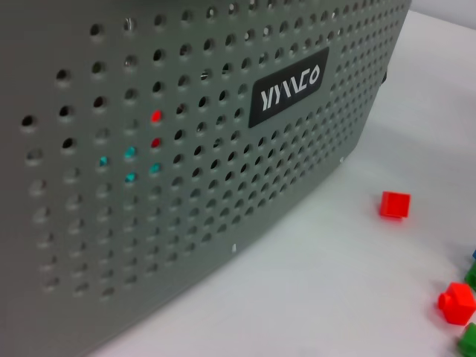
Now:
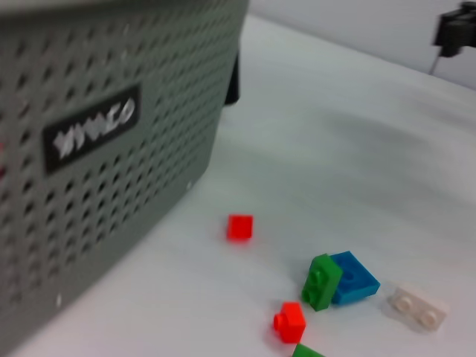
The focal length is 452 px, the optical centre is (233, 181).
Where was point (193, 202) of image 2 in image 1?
[342, 178]
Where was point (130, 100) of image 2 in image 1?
[318, 64]
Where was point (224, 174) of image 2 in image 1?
[372, 154]
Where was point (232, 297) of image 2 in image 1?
[389, 271]
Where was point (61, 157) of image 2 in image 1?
[261, 112]
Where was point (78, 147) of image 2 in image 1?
[274, 105]
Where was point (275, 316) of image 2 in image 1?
[441, 295]
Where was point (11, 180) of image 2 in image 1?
[225, 127]
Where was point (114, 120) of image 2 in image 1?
[304, 83]
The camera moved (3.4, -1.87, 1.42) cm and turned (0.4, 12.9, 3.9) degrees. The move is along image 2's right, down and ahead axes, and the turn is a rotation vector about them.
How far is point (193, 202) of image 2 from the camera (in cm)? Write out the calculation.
In image 1: (342, 178)
Lens distortion: small
Without the rotation = (342, 178) rotated by (-0.4, -12.9, -3.9) degrees = (238, 177)
Disparity in x = 238 - 193 = 45 px
Pixels from centre = 238 - 233 = 5 px
Depth = (focal length * move right - pixels from centre * move ahead) / disparity = (452 * 3.4 - 5 * 1.42) / 45 = (1536.8 - 7.1) / 45 = 1529.7 / 45 = 34.0 cm
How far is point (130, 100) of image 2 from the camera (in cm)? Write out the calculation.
In image 1: (318, 64)
Lens distortion: small
Without the rotation = (318, 64) rotated by (-0.4, -12.9, -3.9) degrees = (207, 67)
Disparity in x = 207 - 130 = 77 px
Pixels from centre = 207 - 233 = -26 px
Depth = (focal length * move right - pixels from centre * move ahead) / disparity = (452 * 3.4 - (-26) * 1.42) / 77 = (1536.8 - (-36.92)) / 77 = 1573.72 / 77 = 20.4 cm
